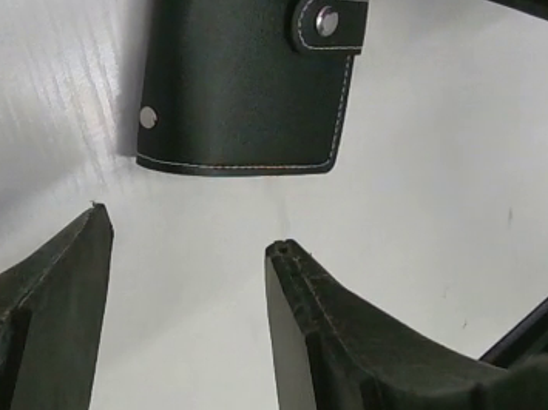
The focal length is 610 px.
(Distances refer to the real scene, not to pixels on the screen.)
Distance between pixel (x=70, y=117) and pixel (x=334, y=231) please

12.9 cm

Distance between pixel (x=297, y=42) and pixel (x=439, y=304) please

19.6 cm

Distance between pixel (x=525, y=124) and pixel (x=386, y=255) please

11.6 cm

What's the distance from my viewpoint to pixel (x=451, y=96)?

28.8 cm

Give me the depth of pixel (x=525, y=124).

33.8 cm

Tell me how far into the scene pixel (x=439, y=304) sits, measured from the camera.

33.5 cm

